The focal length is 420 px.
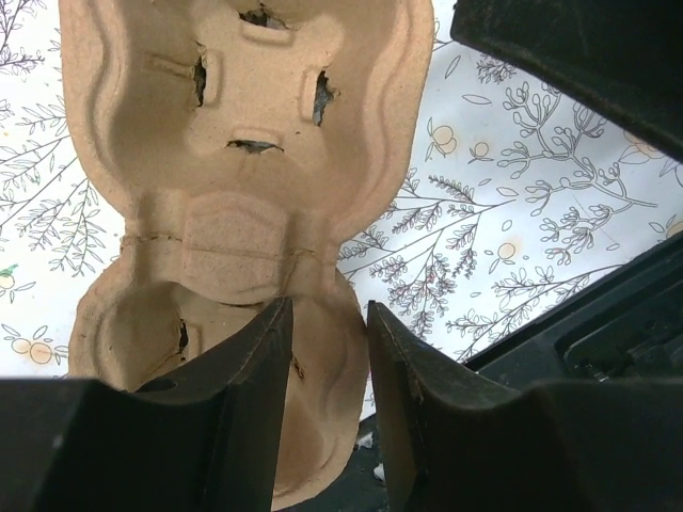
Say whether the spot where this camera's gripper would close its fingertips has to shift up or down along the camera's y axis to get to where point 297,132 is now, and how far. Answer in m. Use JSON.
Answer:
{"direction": "up", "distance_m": 0.068}

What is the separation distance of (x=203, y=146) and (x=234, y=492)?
12.6 cm

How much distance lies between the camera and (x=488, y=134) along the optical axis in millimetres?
197

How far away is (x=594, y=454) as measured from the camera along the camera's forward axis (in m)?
0.03

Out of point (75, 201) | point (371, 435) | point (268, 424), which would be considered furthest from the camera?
point (371, 435)

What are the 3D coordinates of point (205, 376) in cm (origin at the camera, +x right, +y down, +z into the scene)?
(-2.4, 2.2, 8.0)

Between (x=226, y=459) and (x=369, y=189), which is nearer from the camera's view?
(x=226, y=459)

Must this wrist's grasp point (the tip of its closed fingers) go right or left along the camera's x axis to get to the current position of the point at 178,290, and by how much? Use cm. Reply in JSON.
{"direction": "left", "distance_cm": 5.9}

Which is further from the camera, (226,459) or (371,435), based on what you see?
(371,435)

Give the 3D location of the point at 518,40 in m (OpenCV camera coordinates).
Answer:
(0.046, -0.054, 0.102)

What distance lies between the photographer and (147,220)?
13.5 centimetres

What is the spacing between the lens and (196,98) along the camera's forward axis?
15.8 centimetres

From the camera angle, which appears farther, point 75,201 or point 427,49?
point 75,201

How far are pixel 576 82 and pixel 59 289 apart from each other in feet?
0.76

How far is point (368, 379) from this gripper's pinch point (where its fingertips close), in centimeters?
10.3

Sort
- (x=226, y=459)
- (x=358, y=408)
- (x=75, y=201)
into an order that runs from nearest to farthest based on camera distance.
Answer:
(x=226, y=459) → (x=358, y=408) → (x=75, y=201)

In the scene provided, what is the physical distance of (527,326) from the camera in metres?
0.23

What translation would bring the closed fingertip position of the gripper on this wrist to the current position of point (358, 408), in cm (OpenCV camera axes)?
(1.0, 3.6, 0.2)

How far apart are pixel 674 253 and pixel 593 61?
18.8 cm

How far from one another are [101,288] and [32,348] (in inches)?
4.95

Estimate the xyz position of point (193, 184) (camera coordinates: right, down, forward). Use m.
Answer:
(-0.046, -0.025, 0.138)

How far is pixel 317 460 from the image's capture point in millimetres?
152

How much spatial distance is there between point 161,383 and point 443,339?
7.22 inches

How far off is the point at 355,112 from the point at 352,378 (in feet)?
0.29

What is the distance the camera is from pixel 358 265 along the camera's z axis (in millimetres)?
215

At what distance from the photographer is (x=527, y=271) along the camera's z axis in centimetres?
22.2

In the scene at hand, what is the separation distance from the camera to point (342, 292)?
0.14 m
